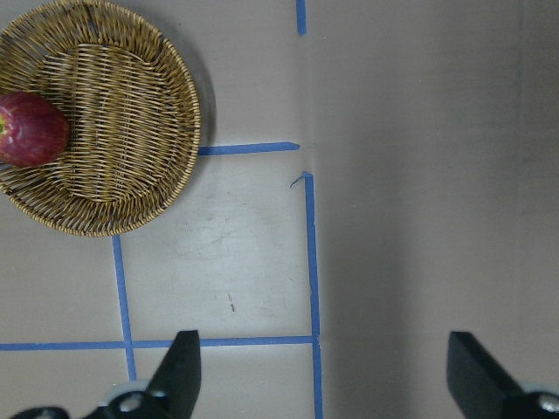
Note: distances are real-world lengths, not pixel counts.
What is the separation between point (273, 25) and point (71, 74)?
9.15 inches

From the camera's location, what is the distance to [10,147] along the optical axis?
401 mm

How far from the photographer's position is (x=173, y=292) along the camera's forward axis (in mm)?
493

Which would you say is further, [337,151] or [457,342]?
[337,151]

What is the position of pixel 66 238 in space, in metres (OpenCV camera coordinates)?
(-0.262, 0.036, 0.488)

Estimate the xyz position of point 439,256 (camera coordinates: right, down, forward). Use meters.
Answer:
(0.183, 0.056, 0.473)

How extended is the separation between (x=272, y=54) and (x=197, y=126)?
116 mm

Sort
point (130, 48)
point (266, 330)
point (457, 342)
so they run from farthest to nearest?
point (266, 330)
point (130, 48)
point (457, 342)

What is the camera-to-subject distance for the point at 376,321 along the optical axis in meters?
0.49

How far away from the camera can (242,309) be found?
0.49 m

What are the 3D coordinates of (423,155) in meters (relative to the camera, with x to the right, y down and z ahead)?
(0.158, -0.060, 0.457)

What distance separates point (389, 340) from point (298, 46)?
1.182 ft

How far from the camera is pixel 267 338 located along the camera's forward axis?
49.6 centimetres

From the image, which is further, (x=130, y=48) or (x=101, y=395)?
(x=101, y=395)

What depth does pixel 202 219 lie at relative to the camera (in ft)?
1.57

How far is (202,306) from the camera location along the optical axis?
1.620ft

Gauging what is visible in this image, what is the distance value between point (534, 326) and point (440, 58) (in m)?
0.33

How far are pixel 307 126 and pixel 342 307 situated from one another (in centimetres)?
21.9

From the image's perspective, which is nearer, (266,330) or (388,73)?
(388,73)

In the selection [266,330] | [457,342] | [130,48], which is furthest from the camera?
[266,330]

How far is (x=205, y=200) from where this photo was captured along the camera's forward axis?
0.47 metres

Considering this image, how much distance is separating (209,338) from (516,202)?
397 mm

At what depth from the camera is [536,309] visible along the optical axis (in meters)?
0.48
